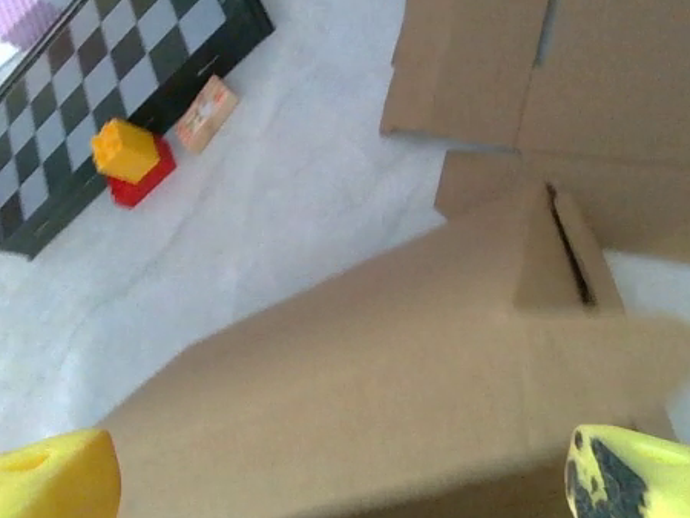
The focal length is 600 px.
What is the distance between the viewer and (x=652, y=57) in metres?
0.320

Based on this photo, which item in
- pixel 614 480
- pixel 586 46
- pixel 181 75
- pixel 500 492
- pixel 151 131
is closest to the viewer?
pixel 614 480

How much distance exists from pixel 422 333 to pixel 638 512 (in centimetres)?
9.7

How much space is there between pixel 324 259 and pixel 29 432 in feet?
1.178

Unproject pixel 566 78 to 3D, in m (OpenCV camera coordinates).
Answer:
(0.127, -0.103, 0.343)

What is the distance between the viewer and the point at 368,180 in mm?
405

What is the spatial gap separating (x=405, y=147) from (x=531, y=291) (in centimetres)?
22.6

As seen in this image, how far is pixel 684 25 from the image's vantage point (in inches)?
12.36

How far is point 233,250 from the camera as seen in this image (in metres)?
0.461

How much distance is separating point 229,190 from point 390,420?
0.344 metres

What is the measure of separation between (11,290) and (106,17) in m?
0.300

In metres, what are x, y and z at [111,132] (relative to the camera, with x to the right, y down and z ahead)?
(-0.188, -0.102, 0.475)

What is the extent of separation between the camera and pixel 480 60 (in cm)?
36.9

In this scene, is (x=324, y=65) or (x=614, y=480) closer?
(x=614, y=480)

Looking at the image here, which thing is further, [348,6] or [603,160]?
[348,6]

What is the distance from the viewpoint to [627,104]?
323 mm

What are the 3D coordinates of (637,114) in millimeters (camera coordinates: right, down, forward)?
(156, -77, 320)

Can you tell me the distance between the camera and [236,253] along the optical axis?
459 millimetres

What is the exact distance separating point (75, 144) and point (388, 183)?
307 millimetres

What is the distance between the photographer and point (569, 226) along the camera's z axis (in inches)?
10.82

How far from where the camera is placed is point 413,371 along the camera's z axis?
16.3cm

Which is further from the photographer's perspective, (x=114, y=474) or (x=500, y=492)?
(x=500, y=492)

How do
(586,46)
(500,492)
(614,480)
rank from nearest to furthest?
(614,480) < (500,492) < (586,46)
